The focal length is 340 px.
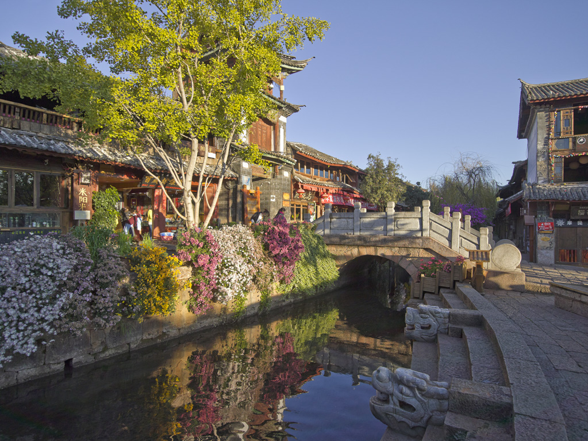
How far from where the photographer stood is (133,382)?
547 centimetres

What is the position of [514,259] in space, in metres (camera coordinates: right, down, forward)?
(5.69, 1.01, 8.74)

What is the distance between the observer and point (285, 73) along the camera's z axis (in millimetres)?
19125

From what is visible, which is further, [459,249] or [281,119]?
[281,119]

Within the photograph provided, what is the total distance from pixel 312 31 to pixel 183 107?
398 cm

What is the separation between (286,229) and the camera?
10.5 meters

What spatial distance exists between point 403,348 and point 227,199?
1080cm

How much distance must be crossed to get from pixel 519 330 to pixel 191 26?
924 centimetres

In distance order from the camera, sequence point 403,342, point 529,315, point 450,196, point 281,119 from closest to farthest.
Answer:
point 529,315 → point 403,342 → point 281,119 → point 450,196

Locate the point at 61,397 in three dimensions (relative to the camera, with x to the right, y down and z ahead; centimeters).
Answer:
(-336, 255, 491)

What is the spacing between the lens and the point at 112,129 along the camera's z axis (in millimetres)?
8075

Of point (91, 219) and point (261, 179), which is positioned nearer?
point (91, 219)

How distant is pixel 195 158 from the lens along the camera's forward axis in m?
8.94

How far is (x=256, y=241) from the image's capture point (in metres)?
9.62

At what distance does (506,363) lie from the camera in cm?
337

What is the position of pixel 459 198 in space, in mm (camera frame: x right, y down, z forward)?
(10929, -1480, 22411)

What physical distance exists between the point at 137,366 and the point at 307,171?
1937 cm

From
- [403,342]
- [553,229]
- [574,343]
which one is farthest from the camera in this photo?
[553,229]

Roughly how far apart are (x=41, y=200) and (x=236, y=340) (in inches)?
270

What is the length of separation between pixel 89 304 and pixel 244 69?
253 inches

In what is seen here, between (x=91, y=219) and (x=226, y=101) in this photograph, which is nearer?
(x=226, y=101)

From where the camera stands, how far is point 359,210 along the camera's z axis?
13130 mm

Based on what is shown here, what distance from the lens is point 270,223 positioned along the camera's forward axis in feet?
34.2
